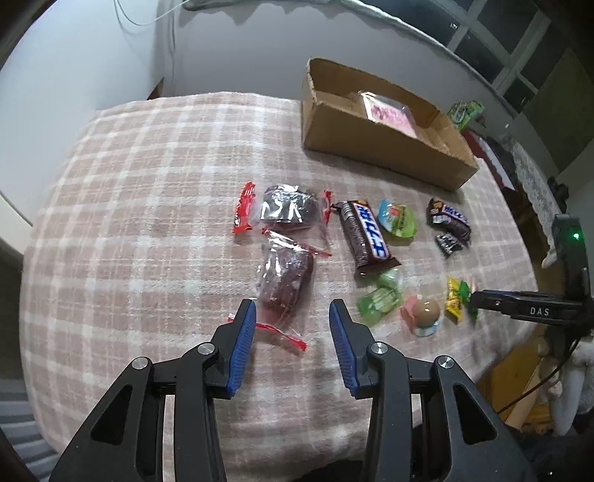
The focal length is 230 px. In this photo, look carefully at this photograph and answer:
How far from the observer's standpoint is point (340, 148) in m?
0.235

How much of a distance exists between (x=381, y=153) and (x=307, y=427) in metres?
0.277

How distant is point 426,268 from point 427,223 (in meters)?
0.063

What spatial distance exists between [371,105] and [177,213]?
28.0 cm

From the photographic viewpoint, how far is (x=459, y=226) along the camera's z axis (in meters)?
0.230

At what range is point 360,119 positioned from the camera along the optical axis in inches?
7.58

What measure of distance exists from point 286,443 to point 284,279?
0.122 metres

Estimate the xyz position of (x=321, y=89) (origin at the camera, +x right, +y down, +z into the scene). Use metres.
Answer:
(0.046, -0.253, 0.303)

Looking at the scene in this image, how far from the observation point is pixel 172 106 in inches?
9.19

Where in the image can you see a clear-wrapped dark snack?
(284, 278)

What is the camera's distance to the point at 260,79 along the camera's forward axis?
58.2cm

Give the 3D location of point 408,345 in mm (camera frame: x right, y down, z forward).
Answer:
(102, 87, 170)

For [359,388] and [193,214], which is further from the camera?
[193,214]

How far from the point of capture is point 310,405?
0.135m

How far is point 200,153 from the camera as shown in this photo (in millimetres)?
210

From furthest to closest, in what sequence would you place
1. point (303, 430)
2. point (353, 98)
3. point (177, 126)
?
point (353, 98) → point (177, 126) → point (303, 430)

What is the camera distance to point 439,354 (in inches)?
6.73

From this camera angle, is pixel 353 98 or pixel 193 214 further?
pixel 353 98
